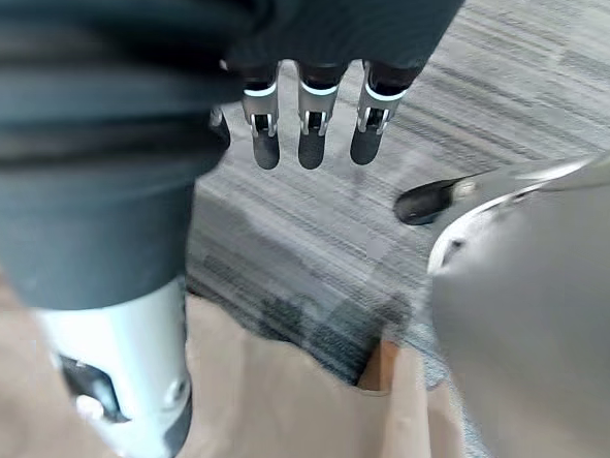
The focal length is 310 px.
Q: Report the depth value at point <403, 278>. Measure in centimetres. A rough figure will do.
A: 59
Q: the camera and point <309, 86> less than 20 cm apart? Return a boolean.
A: true
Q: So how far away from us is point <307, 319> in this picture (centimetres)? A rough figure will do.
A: 61
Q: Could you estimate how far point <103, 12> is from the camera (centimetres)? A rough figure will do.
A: 4
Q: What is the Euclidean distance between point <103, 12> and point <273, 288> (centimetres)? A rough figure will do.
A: 61
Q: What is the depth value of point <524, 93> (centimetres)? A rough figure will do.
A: 60
